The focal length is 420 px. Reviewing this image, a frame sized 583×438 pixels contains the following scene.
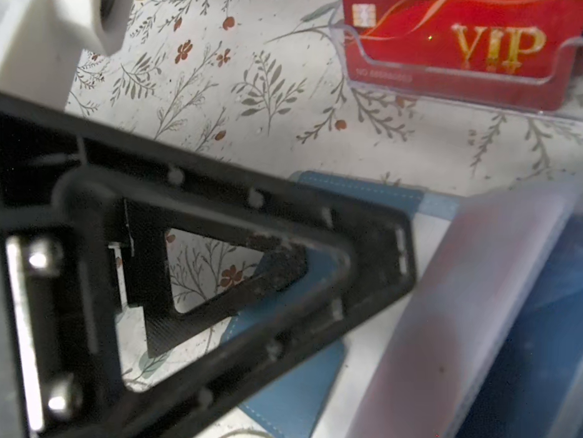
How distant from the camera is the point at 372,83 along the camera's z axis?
20.6 centimetres

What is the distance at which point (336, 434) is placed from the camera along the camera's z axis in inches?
6.03

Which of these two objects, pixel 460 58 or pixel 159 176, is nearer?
pixel 159 176

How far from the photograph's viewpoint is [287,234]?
79mm

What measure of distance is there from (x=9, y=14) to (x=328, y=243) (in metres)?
0.10

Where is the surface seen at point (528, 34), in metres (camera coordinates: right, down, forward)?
(0.072, -0.053, 0.157)

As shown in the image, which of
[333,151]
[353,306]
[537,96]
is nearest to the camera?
[353,306]

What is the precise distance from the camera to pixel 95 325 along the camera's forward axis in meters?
0.07

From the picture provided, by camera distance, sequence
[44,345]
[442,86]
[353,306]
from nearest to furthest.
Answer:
[44,345] → [353,306] → [442,86]

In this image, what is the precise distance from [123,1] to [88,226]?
99 mm

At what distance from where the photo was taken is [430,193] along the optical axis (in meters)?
0.17

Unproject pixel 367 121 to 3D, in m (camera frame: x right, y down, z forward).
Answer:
(0.032, -0.040, 0.205)

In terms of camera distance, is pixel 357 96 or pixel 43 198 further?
pixel 357 96

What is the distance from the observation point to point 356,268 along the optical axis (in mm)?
83

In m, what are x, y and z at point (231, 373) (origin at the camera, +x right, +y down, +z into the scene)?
(-0.011, 0.026, 0.073)

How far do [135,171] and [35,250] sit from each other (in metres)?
0.02

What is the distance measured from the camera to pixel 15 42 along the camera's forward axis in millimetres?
106

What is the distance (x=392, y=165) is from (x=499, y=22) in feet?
0.18

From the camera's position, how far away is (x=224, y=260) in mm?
214

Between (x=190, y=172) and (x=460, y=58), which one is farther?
(x=460, y=58)

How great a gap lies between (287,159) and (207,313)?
0.09 m

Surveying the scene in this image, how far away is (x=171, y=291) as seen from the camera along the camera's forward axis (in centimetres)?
17.7

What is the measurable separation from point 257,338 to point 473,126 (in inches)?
5.43
